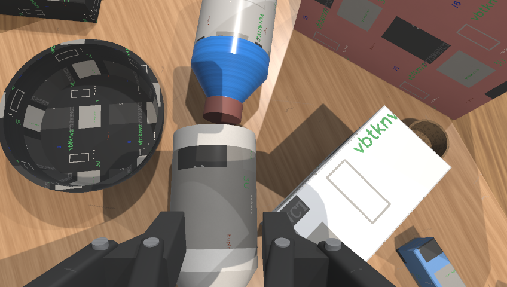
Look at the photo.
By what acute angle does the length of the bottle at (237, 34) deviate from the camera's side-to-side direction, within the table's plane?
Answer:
about 83°
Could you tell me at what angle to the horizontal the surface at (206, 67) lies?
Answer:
about 50°
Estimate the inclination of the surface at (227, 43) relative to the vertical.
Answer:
about 87°
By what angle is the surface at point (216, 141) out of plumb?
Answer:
about 86°
